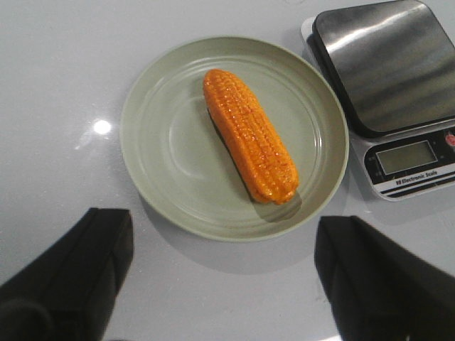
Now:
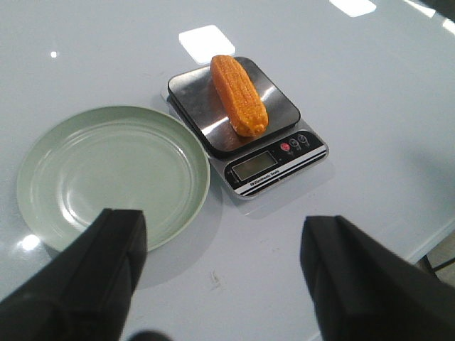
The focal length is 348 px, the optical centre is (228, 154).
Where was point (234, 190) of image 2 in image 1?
[373, 184]
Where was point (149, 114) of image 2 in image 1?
[282, 56]
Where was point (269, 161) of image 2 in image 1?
[426, 156]
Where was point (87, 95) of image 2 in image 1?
[208, 13]
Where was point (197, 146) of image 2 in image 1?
[335, 112]
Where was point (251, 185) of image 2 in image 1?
[397, 183]
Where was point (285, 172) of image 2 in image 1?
[445, 176]
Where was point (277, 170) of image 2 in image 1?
[435, 170]
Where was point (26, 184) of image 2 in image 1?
[131, 115]
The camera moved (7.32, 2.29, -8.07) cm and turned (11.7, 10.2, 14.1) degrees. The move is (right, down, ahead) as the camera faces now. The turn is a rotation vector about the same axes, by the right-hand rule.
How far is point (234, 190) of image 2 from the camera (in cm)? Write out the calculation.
Match in image 1: (373, 184)
Lens distortion: small
With the camera's turn undone = (373, 184) rotated by (-11.7, -10.2, -14.1) degrees = (319, 225)
Shift in x = 319 - 234 = 85 px
Pixels from centre = 319 - 228 = 91 px
Depth = (focal length × move right - pixels from centre × move ahead) / shift = (348 × 7.32 - 91 × (-8.07)) / 85 = (2547.36 - (-734.37)) / 85 = 3281.73 / 85 = 38.6 cm
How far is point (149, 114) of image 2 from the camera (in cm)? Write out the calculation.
Match in image 1: (282, 56)
Lens distortion: small
With the camera's turn undone = (282, 56) rotated by (-11.7, -10.2, -14.1) degrees = (203, 127)
Shift in x = 203 - 149 = 54 px
Pixels from centre = 203 - 228 = -25 px
Depth = (focal length × move right - pixels from centre × move ahead) / shift = (348 × 7.32 - (-25) × (-8.07)) / 54 = (2547.36 - 201.75) / 54 = 2345.61 / 54 = 43.4 cm
